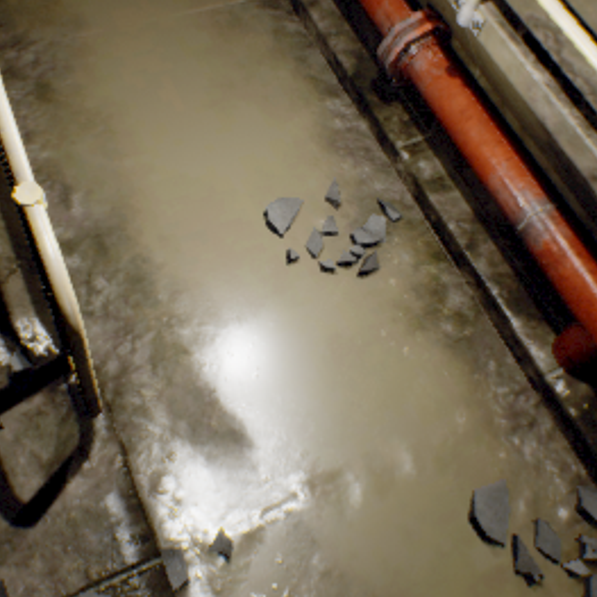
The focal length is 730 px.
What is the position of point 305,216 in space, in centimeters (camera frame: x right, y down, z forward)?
(3, -39, 333)

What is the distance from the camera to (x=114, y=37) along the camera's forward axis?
3628 mm

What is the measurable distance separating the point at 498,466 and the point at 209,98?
7.05 ft

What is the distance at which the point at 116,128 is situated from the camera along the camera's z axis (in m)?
3.38

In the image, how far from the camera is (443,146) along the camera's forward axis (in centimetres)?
341

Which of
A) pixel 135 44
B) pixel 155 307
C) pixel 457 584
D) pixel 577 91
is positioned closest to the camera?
pixel 577 91

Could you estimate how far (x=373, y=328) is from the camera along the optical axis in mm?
3138

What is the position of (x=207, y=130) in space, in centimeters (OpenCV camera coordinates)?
(-44, -82, 346)

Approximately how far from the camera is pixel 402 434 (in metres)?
2.95

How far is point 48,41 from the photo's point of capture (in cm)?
355

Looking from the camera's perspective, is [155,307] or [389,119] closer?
[155,307]

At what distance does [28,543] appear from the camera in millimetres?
2424

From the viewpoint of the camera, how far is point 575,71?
2.61 metres

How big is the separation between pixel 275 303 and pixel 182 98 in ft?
3.89

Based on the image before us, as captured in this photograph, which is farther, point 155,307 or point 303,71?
point 303,71

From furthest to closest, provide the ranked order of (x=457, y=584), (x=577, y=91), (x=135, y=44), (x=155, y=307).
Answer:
(x=135, y=44), (x=155, y=307), (x=457, y=584), (x=577, y=91)

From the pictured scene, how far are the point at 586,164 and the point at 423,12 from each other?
1.14 m

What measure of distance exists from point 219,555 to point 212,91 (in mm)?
2157

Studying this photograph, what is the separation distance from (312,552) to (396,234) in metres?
1.44

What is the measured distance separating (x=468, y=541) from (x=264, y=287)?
1278 mm

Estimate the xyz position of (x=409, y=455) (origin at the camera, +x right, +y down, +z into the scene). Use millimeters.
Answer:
(434, 602, 2919)

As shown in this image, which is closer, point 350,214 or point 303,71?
point 350,214

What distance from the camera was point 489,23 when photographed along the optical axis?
2.68 meters
